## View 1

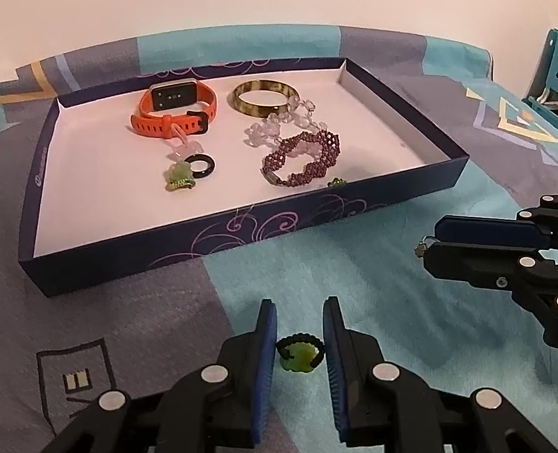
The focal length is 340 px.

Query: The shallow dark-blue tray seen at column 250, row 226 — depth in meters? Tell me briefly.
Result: Looks like 0.177 m.
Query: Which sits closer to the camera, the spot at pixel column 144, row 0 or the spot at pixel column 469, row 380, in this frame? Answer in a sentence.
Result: I'd say the spot at pixel column 469, row 380.
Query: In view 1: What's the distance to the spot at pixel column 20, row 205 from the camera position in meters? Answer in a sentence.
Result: The spot at pixel column 20, row 205 sits about 0.188 m away.
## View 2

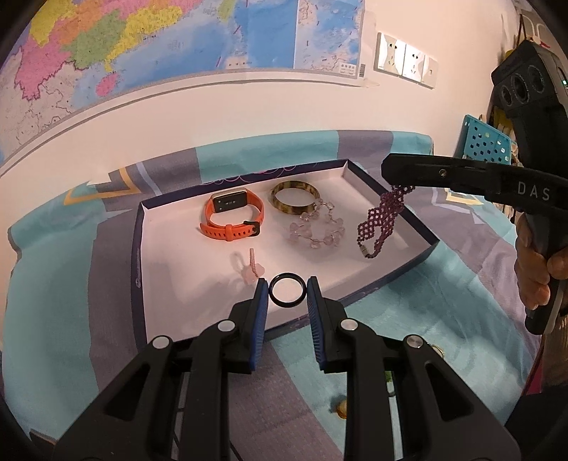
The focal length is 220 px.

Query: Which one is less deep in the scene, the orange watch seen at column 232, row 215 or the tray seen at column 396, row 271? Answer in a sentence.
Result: The tray is closer to the camera.
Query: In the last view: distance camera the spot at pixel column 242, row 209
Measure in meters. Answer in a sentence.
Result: The camera is 0.258 m from the spot at pixel column 242, row 209.
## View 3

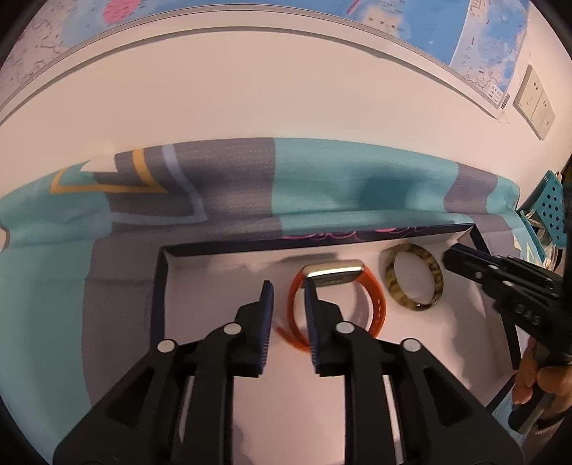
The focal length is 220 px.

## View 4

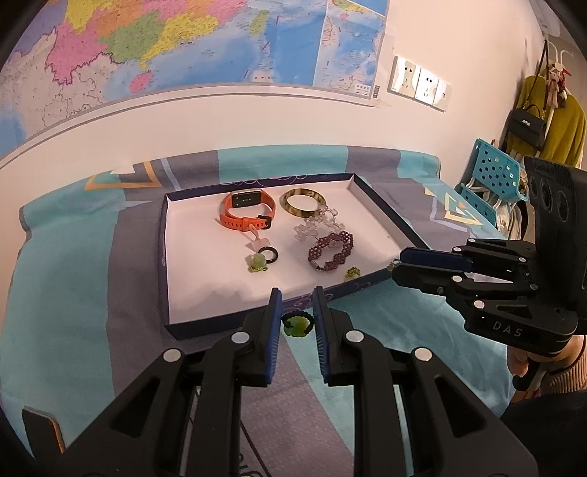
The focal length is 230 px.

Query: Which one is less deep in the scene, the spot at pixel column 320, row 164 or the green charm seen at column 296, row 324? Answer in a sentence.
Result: That would be the green charm seen at column 296, row 324.
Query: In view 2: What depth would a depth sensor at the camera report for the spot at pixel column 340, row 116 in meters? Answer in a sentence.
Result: It's 0.371 m away.
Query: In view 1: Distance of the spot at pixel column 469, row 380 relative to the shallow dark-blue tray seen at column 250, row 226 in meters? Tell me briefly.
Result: roughly 0.142 m
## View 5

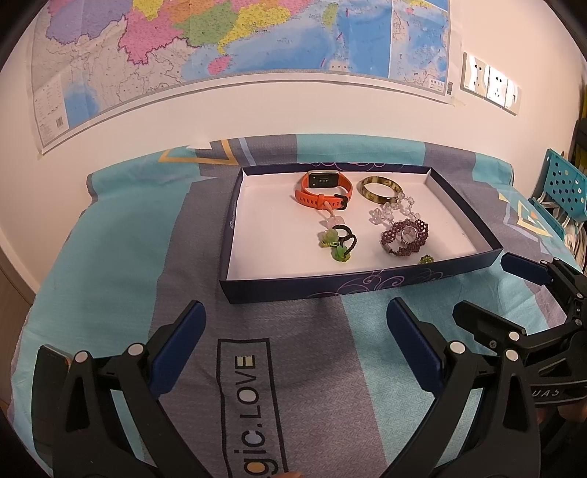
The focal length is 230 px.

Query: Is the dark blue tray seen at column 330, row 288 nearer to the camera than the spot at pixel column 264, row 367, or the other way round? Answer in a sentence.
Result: It's the spot at pixel column 264, row 367.
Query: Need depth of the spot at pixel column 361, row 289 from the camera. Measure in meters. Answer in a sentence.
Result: Its depth is about 0.179 m.
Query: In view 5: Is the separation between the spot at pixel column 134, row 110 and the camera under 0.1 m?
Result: nope
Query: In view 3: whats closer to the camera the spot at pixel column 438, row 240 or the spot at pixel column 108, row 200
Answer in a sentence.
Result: The spot at pixel column 108, row 200 is closest.
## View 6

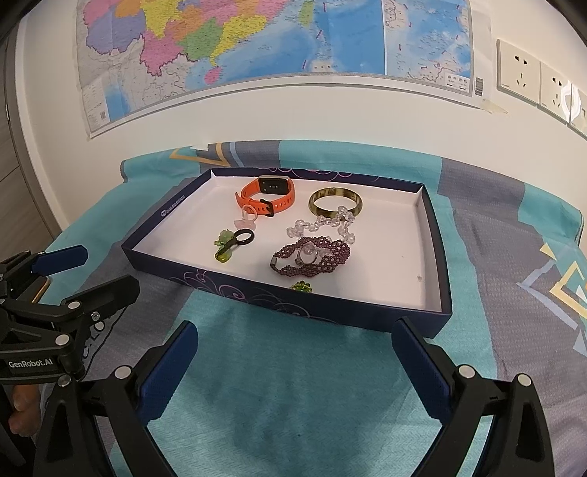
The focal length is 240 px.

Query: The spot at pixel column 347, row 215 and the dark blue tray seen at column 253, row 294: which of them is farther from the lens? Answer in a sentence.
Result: The spot at pixel column 347, row 215 is the farther one.
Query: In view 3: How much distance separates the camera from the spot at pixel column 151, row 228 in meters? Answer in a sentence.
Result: Its depth is about 0.164 m.
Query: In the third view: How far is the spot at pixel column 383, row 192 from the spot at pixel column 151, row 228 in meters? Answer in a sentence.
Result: My estimate is 0.236 m.
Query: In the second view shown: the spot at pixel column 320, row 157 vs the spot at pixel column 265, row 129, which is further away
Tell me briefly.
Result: The spot at pixel column 320, row 157, I'd say.
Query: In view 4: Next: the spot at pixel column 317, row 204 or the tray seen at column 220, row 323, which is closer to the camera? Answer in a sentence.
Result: The tray seen at column 220, row 323 is closest.
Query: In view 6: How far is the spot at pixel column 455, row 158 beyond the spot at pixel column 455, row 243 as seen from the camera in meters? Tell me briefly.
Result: 0.083 m more distance.
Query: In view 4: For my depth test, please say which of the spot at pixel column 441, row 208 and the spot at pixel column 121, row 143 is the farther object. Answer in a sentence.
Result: The spot at pixel column 441, row 208 is farther.
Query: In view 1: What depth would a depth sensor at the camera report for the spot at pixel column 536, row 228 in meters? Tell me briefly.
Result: 0.127 m.
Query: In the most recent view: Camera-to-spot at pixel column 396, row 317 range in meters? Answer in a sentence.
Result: It's about 0.135 m away.
